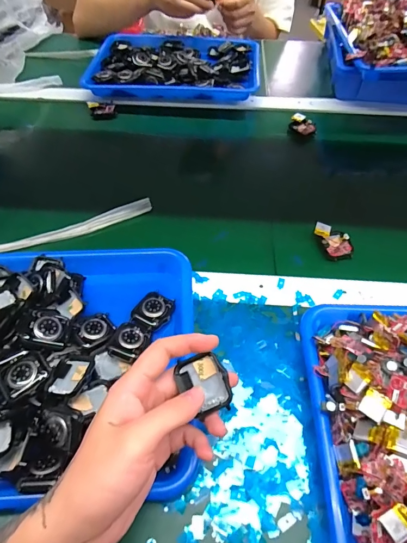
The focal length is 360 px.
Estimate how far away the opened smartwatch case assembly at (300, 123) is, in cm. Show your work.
Endpoints: (288, 126), (315, 126)
Real size: about 4.9 cm
Apparent size = 315 - 288 = 27 px
Distance = focal length * real size / apparent size = 360 * 4.9 / 27 = 65.3 cm
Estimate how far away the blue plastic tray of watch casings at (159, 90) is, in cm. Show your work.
Endpoints: (87, 66), (259, 72)
Real size: about 35.8 cm
Apparent size = sqrt((259 - 87)^2 + (72 - 66)^2) = 172 px
Distance = focal length * real size / apparent size = 360 * 35.8 / 172 = 74.9 cm
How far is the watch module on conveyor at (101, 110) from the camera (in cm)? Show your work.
Endpoints: (89, 111), (116, 111)
Real size: about 5.1 cm
Apparent size = 116 - 89 = 27 px
Distance = focal length * real size / apparent size = 360 * 5.1 / 27 = 68.0 cm
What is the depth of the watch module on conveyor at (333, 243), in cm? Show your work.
Endpoints: (317, 222), (350, 257)
Real size: about 6.4 cm
Apparent size = sqrt((350 - 317)^2 + (257 - 222)^2) = 48 px
Distance = focal length * real size / apparent size = 360 * 6.4 / 48 = 48.0 cm
